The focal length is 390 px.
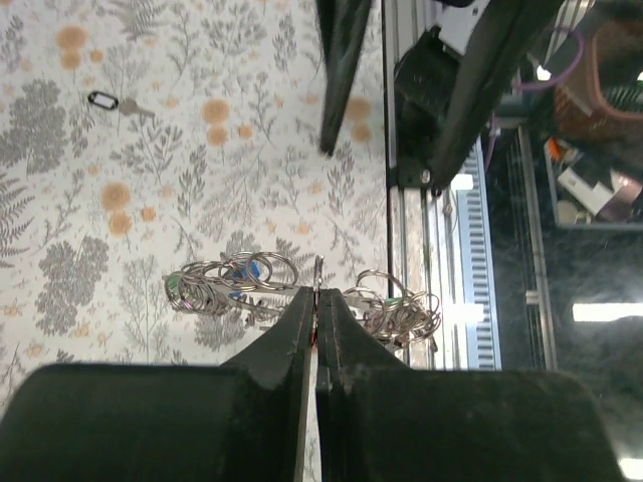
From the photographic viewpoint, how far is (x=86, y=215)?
51.8cm

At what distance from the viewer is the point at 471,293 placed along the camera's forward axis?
1.613 feet

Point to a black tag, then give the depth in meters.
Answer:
[105,100], 0.563 meters

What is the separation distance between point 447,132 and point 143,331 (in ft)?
1.53

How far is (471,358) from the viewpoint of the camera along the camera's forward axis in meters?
0.47

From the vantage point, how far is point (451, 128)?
115mm

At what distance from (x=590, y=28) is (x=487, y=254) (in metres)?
0.41

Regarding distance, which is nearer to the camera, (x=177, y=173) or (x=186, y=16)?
(x=177, y=173)

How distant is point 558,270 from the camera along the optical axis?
50.0 cm

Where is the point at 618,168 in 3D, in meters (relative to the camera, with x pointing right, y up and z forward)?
(0.411, 0.109, 0.539)

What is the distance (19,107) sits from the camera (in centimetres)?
56.1

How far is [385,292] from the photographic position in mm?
492

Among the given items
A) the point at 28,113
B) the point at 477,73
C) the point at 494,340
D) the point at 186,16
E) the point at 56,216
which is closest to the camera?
the point at 477,73

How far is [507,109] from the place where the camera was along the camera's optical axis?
1.863 feet

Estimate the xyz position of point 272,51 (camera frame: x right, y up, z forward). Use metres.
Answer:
(-0.077, 0.294, 0.586)

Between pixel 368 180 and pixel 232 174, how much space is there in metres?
0.18

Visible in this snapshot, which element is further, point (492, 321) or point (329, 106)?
point (492, 321)

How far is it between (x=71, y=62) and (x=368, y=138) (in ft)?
1.51
